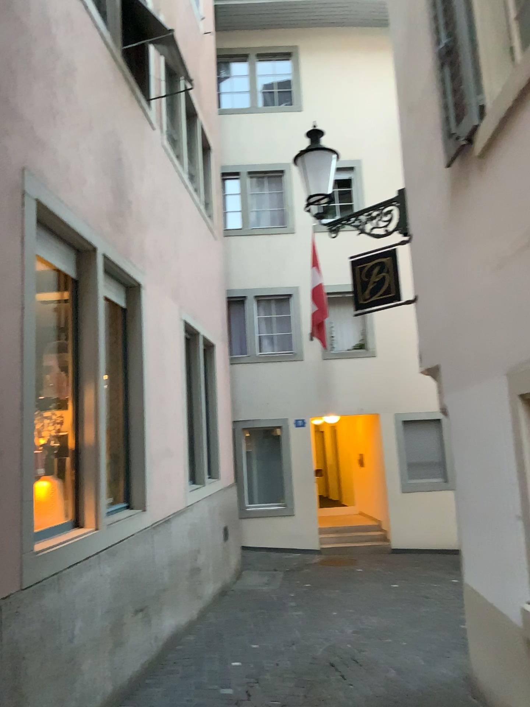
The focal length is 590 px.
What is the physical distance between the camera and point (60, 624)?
3.34 metres

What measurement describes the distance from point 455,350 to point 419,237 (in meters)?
1.19

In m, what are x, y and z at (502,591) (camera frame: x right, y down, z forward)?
(1.33, 1.36, 3.27)

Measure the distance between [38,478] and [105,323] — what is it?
1.29 meters

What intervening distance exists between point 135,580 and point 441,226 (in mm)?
3490

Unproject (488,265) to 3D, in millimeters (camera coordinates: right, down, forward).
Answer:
(1245, -447, 3256)

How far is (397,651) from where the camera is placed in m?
4.75

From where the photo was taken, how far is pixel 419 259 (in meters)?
4.75

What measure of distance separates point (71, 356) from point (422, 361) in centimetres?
279

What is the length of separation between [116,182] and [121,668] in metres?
3.72

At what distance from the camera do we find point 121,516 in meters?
4.57

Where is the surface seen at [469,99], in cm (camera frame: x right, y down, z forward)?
(113, -135, 323)

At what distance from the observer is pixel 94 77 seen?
4.66 meters

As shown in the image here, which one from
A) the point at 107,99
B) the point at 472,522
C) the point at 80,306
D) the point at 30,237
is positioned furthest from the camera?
the point at 107,99

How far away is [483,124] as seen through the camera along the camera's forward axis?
10.1 ft

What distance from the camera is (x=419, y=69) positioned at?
4.46 meters

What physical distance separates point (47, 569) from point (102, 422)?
1251mm

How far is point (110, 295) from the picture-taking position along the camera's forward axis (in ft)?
15.5

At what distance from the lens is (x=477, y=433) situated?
3523mm

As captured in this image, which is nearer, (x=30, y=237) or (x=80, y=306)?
(x=30, y=237)

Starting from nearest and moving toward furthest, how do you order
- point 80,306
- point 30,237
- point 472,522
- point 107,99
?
point 30,237
point 472,522
point 80,306
point 107,99

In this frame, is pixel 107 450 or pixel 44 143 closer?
pixel 44 143

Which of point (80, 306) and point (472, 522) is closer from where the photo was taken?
point (472, 522)
